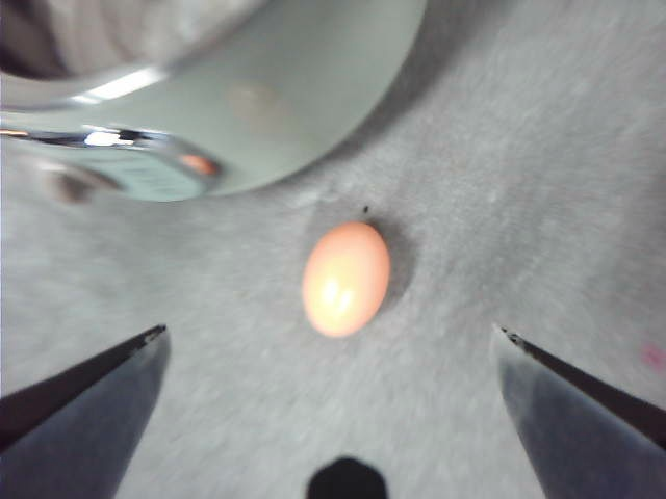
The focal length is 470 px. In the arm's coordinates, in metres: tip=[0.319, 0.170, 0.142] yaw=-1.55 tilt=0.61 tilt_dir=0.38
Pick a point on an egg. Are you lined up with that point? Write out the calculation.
Egg: pixel (348, 269)
Where the gripper would land if lowered straight down: (393, 341)
Offset right in the image: about -0.017 m
Offset up in the image: about 0.033 m
Image right, in the arm's axes = (cos(yaw), sin(yaw)) = (cos(-1.55), sin(-1.55)) = (0.021, -1.000)
Image up, in the arm's axes = (-sin(yaw), cos(yaw)) = (1.000, 0.021)
Move = offset right * image right + offset up * image up = -0.017 * (0.021, -1.000) + 0.033 * (1.000, 0.021) = (0.033, 0.018) m
Target = tip + move = (0.319, 0.170) + (0.033, 0.018) = (0.352, 0.188) m
Length of the move = sqrt(0.033^2 + 0.018^2) = 0.038 m
Lined up (within 0.02 m)? 0.038 >= 0.02, so no
